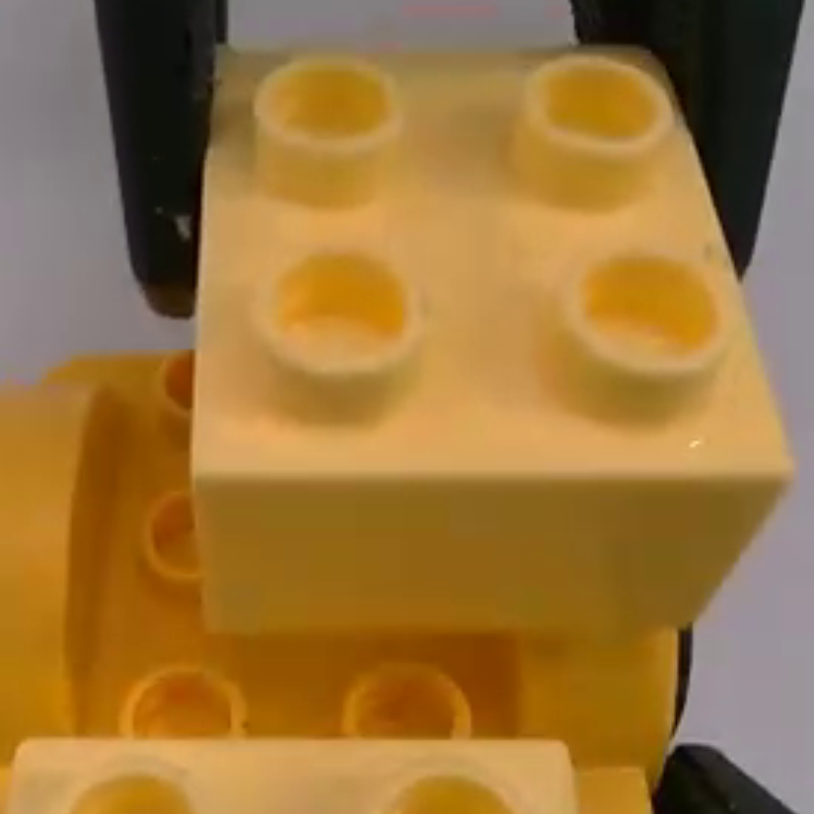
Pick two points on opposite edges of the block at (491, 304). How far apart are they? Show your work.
True size ≈ 3.8 cm
Edge pixels: (491, 54), (491, 631)
Size in the image = 631 − 54 = 577 px
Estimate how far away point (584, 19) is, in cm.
10.3
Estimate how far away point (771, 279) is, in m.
0.144
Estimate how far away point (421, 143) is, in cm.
7.4
